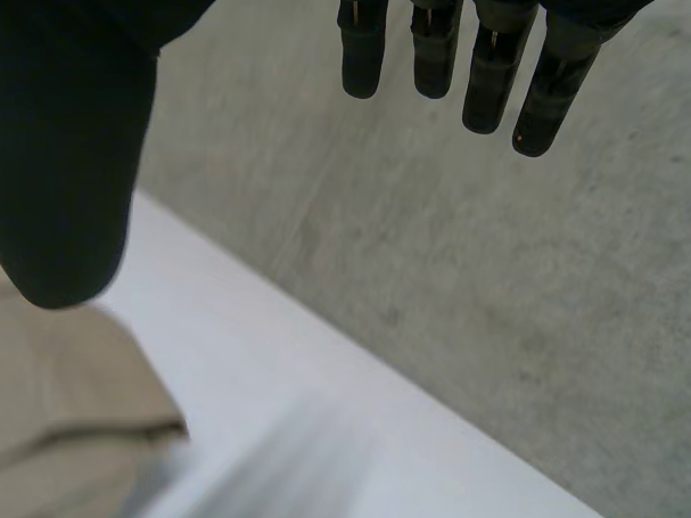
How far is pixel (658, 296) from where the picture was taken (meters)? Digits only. 0.567
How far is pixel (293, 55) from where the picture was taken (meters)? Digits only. 0.680
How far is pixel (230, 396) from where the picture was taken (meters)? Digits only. 0.471
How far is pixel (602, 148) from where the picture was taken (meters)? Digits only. 0.562
